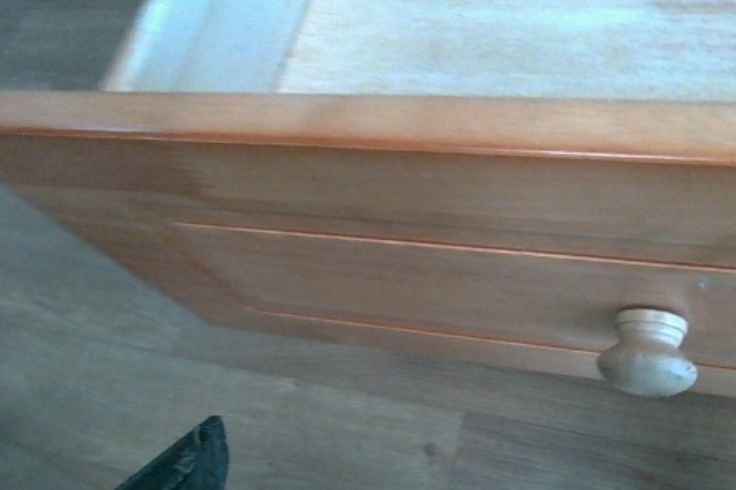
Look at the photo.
What's the grasp width for the round knob at pixel [649, 351]? Answer: The round knob at pixel [649, 351]: about 2.0 cm.
